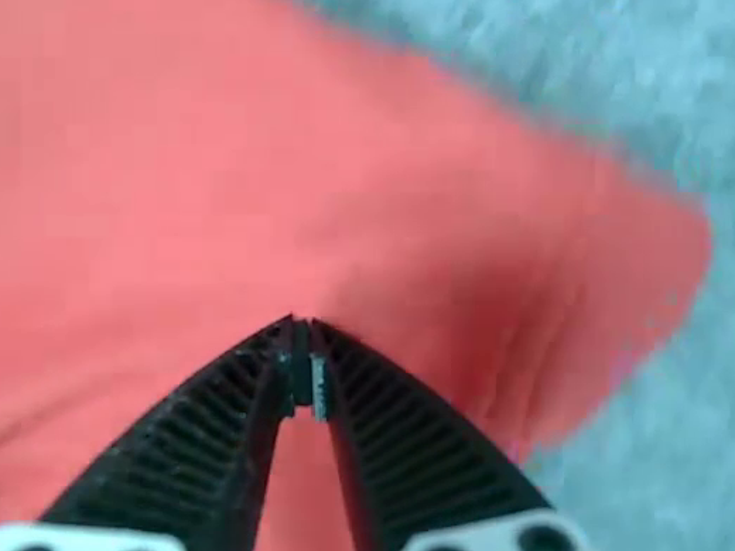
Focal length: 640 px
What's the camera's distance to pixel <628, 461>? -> approximately 16.8 cm
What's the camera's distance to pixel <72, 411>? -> approximately 16.5 cm
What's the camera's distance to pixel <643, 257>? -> approximately 13.9 cm
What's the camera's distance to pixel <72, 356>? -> approximately 15.7 cm
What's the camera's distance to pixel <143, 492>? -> approximately 8.7 cm
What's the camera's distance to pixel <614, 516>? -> approximately 17.8 cm
